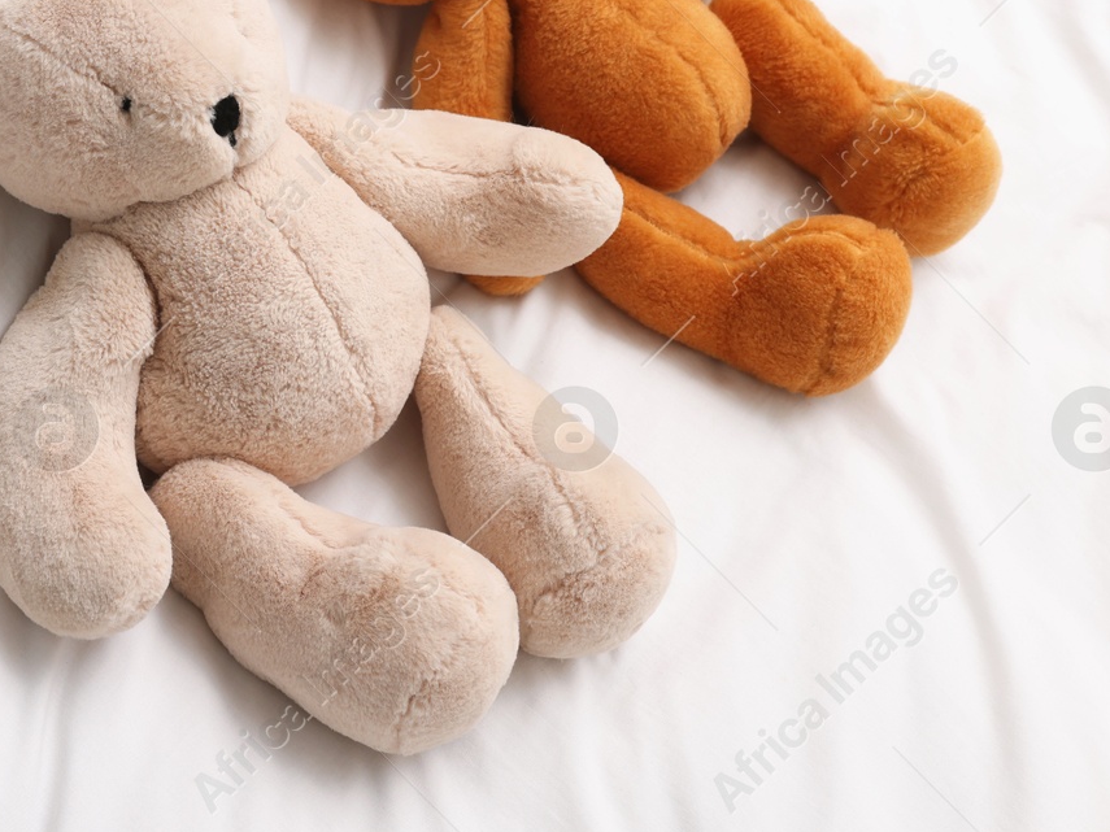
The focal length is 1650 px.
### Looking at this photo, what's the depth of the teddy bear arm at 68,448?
The camera is 61.2 cm from the teddy bear arm at 68,448.

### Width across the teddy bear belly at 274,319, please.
12.5 cm

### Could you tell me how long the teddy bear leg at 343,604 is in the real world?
Around 14.8 cm, longest side.

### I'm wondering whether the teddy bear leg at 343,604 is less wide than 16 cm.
Yes

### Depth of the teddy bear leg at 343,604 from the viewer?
Approximately 60.7 cm.

